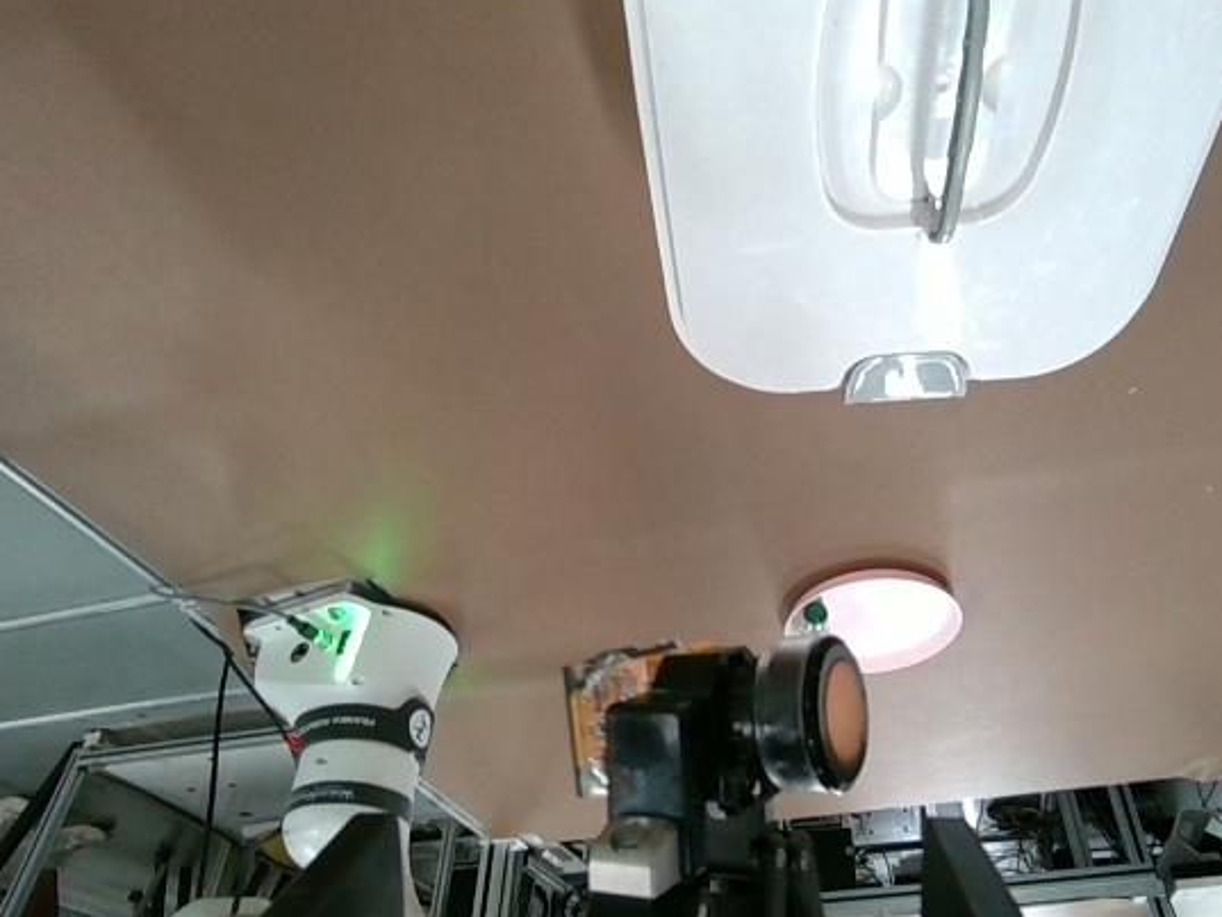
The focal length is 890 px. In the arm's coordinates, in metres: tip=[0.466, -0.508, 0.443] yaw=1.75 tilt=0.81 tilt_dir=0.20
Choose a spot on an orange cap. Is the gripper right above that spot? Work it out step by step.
Orange cap: pixel (836, 708)
Where the gripper would land: (664, 116)
Offset right in the picture ≈ 0.049 m
Offset up in the picture ≈ -0.092 m
Picture right, in the arm's axes = (cos(yaw), sin(yaw)) = (cos(1.75), sin(1.75)) = (-0.178, 0.984)
Picture up, in the arm's axes = (-sin(yaw), cos(yaw)) = (-0.984, -0.178)
Move = offset right × picture right + offset up × picture up = 0.049 × (-0.178, 0.984) + (-0.092) × (-0.984, -0.178) = (0.082, 0.065) m
Goal = tip + move = (0.466, -0.508) + (0.082, 0.065) = (0.548, -0.443) m
Length of the move = √(0.082² + 0.065²) = 0.105 m
Lined up (within 0.02 m)? 0.105 ≥ 0.02, so no
